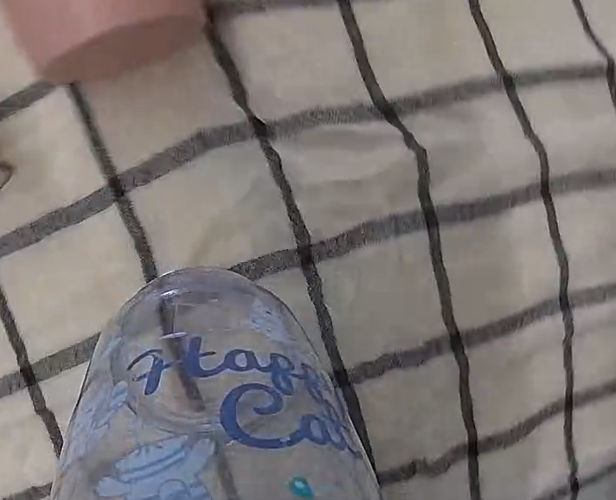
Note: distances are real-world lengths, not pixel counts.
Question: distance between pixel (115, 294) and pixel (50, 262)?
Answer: Pixel (115, 294) and pixel (50, 262) sit about 2.8 cm from each other.

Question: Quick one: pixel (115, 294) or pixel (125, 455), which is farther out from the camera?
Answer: As for pixel (125, 455) and pixel (115, 294), the farther away is pixel (115, 294).

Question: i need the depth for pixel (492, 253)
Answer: The range from the camera to pixel (492, 253) is 21.4 cm.

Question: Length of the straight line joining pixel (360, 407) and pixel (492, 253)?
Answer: From pixel (360, 407) to pixel (492, 253) it is 8.5 cm.

